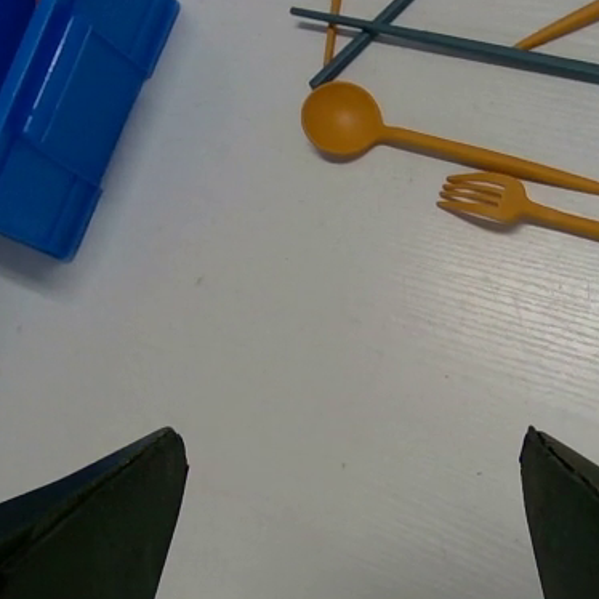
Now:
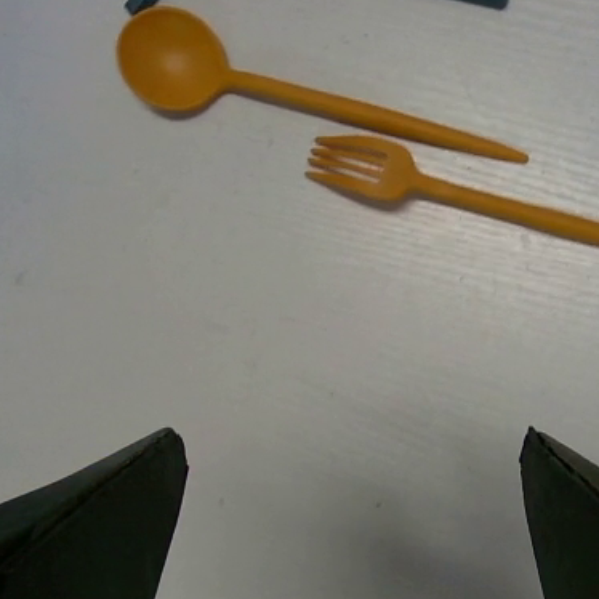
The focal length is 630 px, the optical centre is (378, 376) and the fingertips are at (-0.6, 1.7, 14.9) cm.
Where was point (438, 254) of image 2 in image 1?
[541, 266]
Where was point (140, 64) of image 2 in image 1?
[318, 121]
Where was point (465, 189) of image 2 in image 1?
[567, 215]
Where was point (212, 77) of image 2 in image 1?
[370, 131]
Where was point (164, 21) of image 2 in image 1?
[338, 91]
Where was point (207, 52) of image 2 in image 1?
[368, 113]
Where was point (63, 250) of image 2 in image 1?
[237, 260]
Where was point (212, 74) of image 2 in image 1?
[370, 129]
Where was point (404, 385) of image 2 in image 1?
[506, 373]
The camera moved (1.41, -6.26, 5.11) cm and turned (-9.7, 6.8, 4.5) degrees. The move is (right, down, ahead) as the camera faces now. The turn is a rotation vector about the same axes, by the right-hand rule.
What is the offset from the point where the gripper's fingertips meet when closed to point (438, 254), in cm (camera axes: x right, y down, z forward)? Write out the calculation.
Same point in image 1: (541, 266)
Lens distortion: small
Without the rotation = (541, 266) rotated by (9.7, -6.8, -4.5) degrees = (455, 145)
Shift in y = 145 - 254 = -109 px
Pixels from centre = 145 - 376 = -231 px
Depth = (focal length × move down - pixels from centre × move ahead) / shift = (630 × (-6.26) - (-231) × 5.11) / (-109) = (-3943.8 - (-1180.41)) / (-109) = -2763.39 / (-109) = 25.4 cm
Right of the camera = (x - centre x) × depth / focal length = (438 - 378) × 25.4 / 630 = 2.4 cm
Down from the camera = (y - centre y) × depth / focal length = (254 - 376) × 25.4 / 630 = -4.9 cm
From the fingertips = (right, down, depth) - fingertips = (2.4, -4.9, 25.4) - (-0.6, 1.7, 14.9) = (3.0, -6.6, 10.5) cm
Would the fingertips close on that exact spot? no
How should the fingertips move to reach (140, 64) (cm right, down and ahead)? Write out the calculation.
Same point in image 1: (318, 121)
Lens distortion: small
Without the rotation = (318, 121) rotated by (9.7, -6.8, -4.5) degrees = (205, -12)
Shift in y = -12 - 64 = -76 px
Pixels from centre = -12 - 376 = -388 px
Depth = (focal length × move down - pixels from centre × move ahead) / shift = (630 × (-6.26) - (-388) × 5.11) / (-76) = (-3943.8 - (-1982.68)) / (-76) = -1961.12 / (-76) = 25.8 cm
Right of the camera ≈ -9.9 cm
Down from the camera ≈ -12.9 cm
From the fingertips = (right, down, depth) - fingertips = (-9.9, -12.9, 25.8) - (-0.6, 1.7, 14.9) = (-9.3, -14.6, 10.9) cm
Would the fingertips close on that exact spot? no
